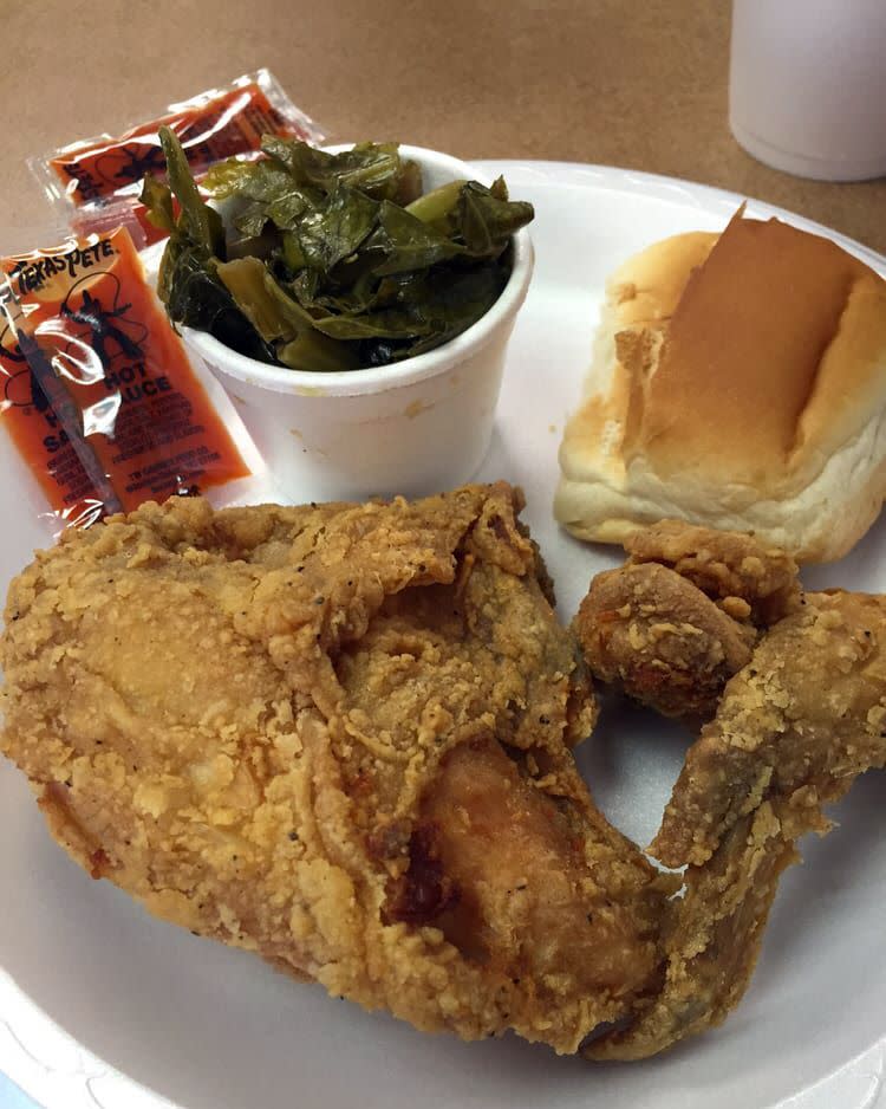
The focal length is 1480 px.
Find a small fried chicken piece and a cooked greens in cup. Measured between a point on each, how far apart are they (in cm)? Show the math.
Small fried chicken piece: at (684, 615), depth: about 24.2 cm
Cooked greens in cup: at (330, 252), depth: about 26.1 cm
Offset across the image: about 8.6 cm
Depth offset = 26.1 - 24.2 = 1.9 cm
Total distance = sqrt(offset across the image^2 + depth offset^2) = sqrt(8.6^2 + 1.9^2) = 8.8 cm
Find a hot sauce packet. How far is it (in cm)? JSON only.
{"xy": [139, 153], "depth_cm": 34.8}
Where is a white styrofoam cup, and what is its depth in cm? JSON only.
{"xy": [379, 401], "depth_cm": 26.7}
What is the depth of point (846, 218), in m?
0.372
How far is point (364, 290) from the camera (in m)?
0.264
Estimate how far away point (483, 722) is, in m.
0.238
